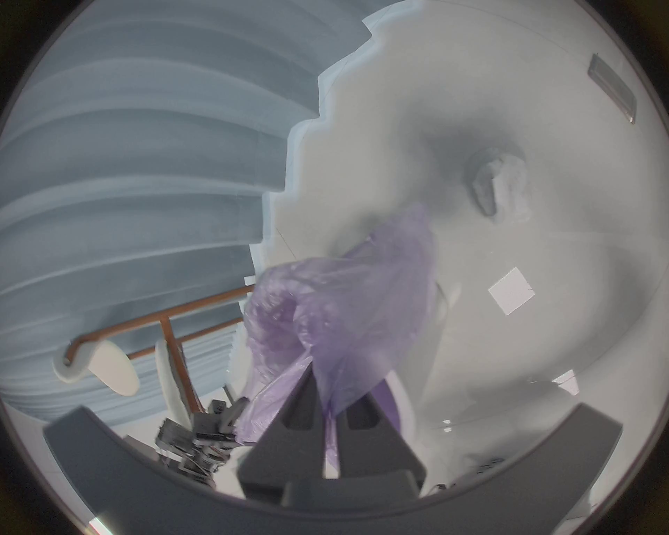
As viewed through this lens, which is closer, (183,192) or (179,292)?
(183,192)

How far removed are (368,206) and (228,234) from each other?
408 millimetres

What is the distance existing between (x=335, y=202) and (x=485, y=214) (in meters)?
0.293

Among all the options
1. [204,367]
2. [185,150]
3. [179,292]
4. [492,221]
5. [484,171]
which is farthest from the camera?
[204,367]

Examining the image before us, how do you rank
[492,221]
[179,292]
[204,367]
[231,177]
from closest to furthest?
[492,221] → [231,177] → [179,292] → [204,367]

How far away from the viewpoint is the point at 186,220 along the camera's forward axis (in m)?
0.387

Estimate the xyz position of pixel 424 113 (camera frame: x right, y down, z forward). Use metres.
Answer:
(0.155, -0.265, 0.229)

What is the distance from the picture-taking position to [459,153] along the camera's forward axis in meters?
0.217

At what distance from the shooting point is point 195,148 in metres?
0.273

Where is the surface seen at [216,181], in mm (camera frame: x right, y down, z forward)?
(-256, -190, 330)

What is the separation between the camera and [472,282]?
245 mm

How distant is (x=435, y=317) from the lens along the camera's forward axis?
0.294m

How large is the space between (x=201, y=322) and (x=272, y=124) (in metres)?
0.841

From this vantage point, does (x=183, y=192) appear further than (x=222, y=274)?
No

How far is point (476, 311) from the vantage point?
0.803ft

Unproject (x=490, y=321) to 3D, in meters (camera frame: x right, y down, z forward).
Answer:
(0.255, 0.085, 0.230)

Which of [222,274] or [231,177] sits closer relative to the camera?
[231,177]

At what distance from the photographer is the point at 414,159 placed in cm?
26.5

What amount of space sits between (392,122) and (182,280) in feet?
2.325

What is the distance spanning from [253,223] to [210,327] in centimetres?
55.6

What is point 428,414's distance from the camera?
1.050 ft

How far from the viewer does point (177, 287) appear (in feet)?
1.558

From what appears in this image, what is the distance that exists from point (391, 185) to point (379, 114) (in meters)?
0.150
